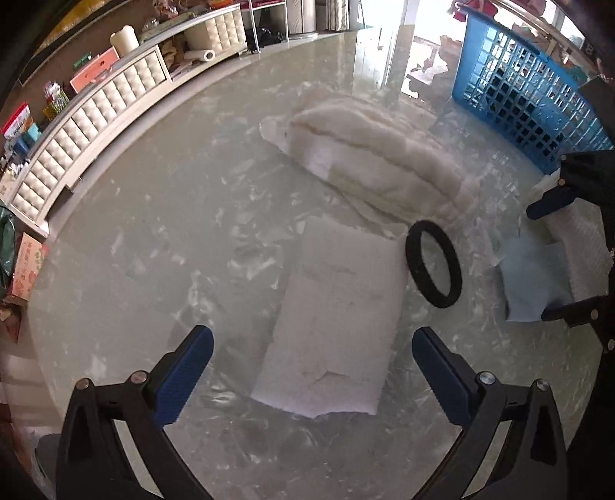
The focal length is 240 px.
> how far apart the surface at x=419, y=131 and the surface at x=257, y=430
23.2 cm
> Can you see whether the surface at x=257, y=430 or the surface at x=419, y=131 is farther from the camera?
The surface at x=419, y=131
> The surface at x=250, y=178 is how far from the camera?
14.5 cm
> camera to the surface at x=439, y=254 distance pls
12.3 cm
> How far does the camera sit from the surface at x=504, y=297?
11.1 cm
